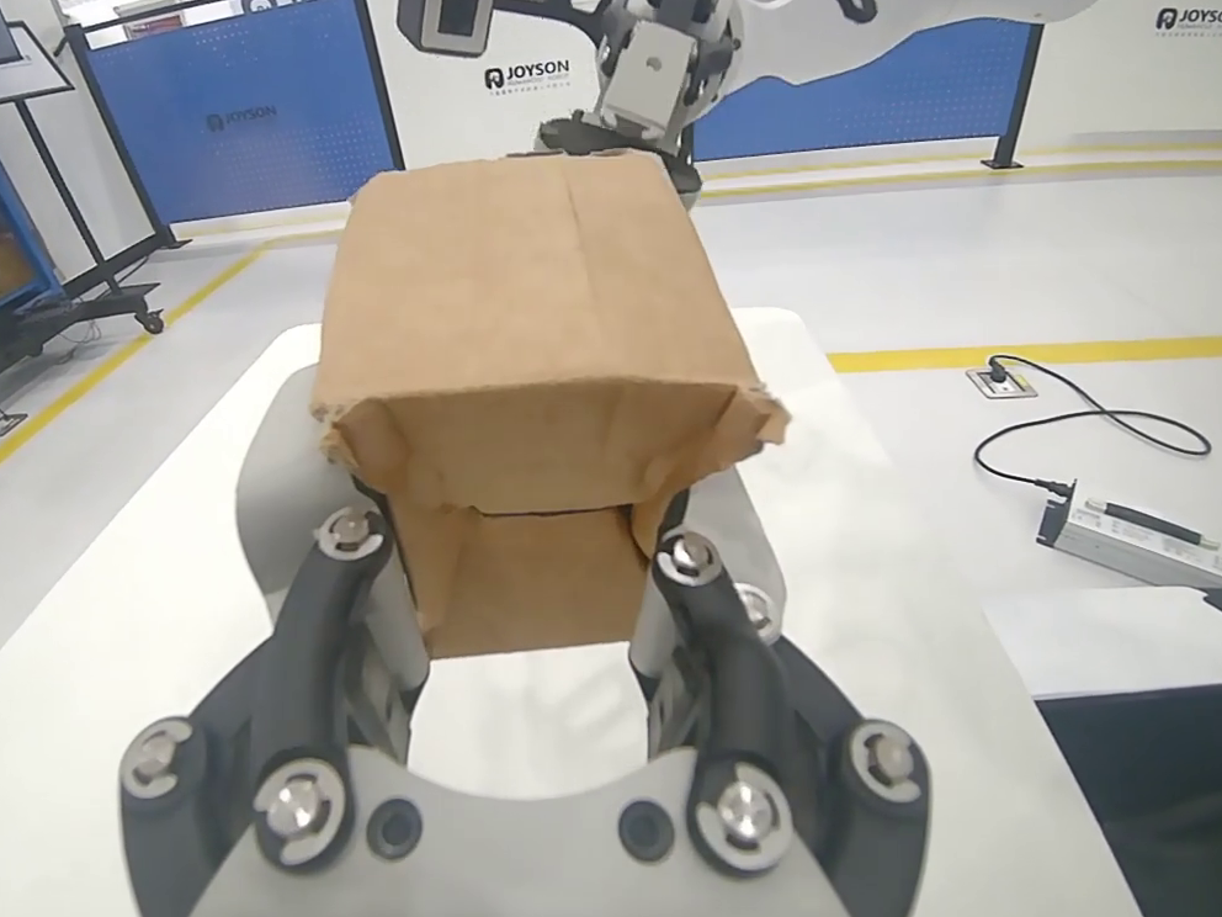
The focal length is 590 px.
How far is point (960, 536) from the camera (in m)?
1.092
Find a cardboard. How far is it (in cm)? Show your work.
Position in the image: (532, 365)
Edge pixels: (360, 477), (722, 298)
Span in the image = √((722 - 360)² + (477 - 298)²) = 404 px
True span ≈ 6.8 cm
Depth = focal length · true span / span in the image = 590 · 6.8 / 404 = 9.9 cm
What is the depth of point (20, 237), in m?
2.495
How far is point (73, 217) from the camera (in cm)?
264.4
